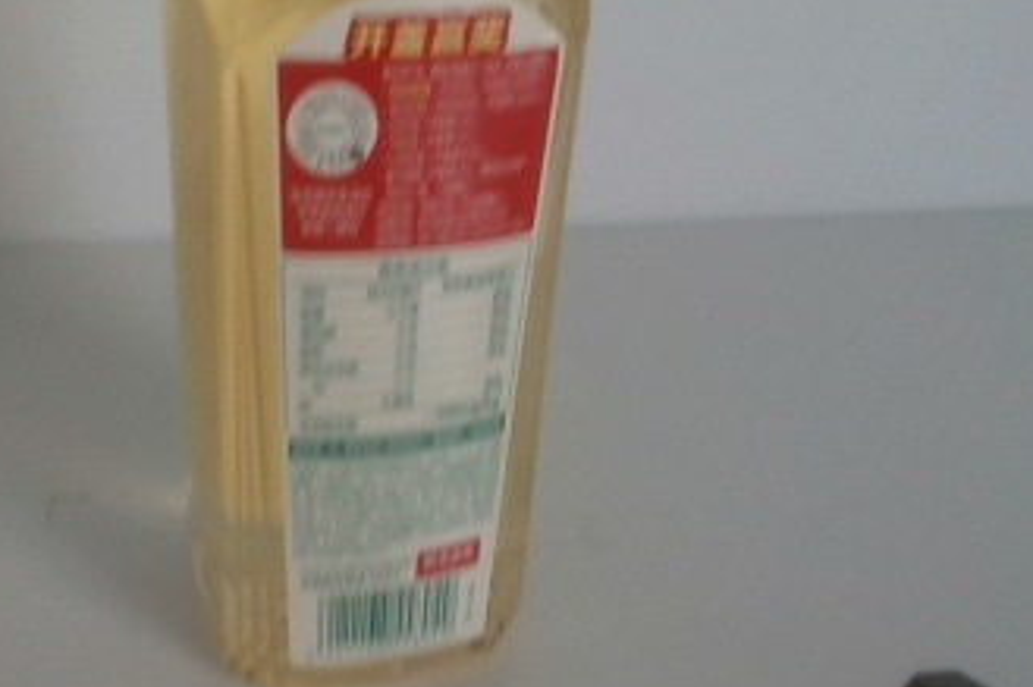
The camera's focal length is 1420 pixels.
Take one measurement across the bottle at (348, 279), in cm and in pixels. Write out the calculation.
Physical size ≈ 6.3 cm
Edge pixels: (177, 279), (554, 279)
Size in the image = 554 - 177 = 377 px
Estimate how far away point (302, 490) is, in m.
0.241
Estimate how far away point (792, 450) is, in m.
0.348
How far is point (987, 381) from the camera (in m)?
0.383
